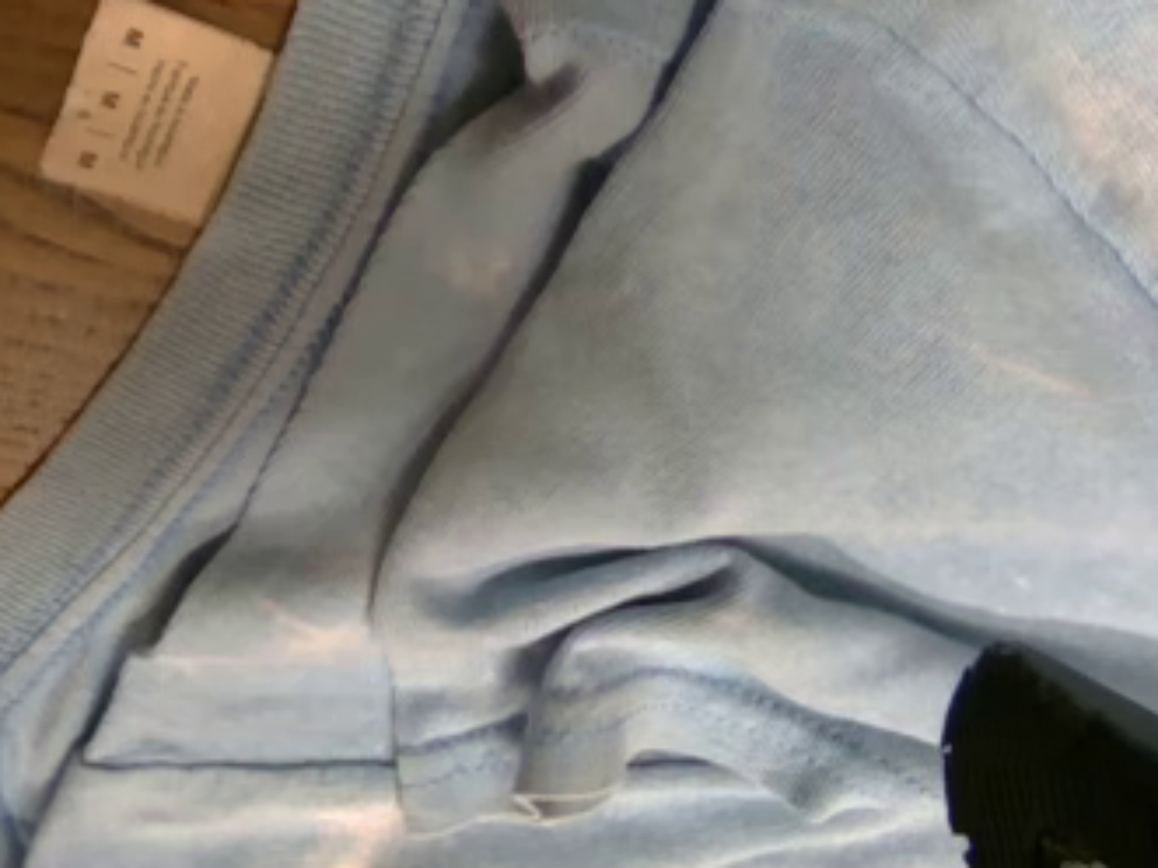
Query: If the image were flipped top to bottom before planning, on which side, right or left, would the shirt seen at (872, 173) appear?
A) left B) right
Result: B
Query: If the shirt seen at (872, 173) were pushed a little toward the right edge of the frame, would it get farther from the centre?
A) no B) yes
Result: B
